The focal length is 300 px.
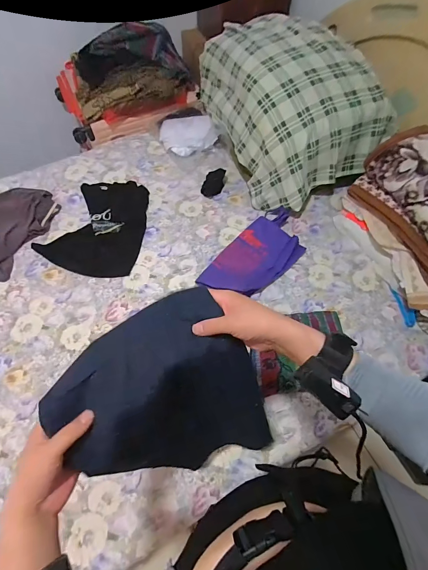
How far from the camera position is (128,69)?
1388mm

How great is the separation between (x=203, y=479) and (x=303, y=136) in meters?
1.135

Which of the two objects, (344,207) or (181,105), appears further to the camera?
(181,105)

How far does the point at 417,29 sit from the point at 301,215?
0.741m

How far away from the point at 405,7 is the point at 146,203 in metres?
1.184

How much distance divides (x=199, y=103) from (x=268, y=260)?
915mm

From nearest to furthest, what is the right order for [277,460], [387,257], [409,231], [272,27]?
[277,460], [409,231], [387,257], [272,27]

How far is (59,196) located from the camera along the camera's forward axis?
1283 mm

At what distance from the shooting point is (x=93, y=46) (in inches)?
52.16

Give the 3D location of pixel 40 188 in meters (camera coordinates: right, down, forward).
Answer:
(-0.737, -0.411, 1.286)

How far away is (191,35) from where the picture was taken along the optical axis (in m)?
1.566

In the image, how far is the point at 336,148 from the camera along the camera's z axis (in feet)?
3.726

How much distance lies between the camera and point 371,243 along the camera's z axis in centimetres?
115.7

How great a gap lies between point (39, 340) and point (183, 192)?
80.4 cm

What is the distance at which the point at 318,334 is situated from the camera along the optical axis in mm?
358

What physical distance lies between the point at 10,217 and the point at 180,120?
866 millimetres

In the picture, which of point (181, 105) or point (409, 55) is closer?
point (409, 55)

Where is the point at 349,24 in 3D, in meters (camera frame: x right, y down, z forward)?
(0.571, -1.099, 1.276)

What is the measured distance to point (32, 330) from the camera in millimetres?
1001

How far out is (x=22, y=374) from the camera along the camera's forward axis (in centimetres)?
92.4

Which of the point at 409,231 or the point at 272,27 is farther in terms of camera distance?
the point at 272,27

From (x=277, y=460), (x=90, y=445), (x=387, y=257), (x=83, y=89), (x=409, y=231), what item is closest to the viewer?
(x=90, y=445)

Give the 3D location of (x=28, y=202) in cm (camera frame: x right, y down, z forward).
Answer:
(-75.9, -33.6, 123.7)
